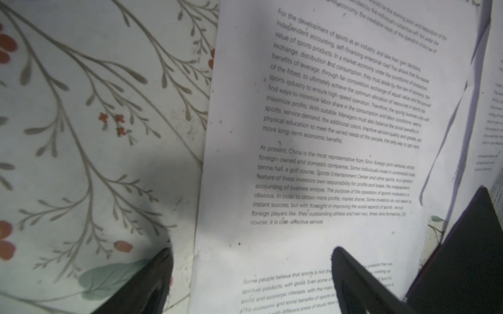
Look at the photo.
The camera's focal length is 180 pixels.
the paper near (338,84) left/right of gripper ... Right.
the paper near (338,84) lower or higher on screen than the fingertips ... Higher.
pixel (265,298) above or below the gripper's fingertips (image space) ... Below.
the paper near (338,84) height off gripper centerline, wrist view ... 3.0 inches up.
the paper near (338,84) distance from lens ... 4.6 inches.
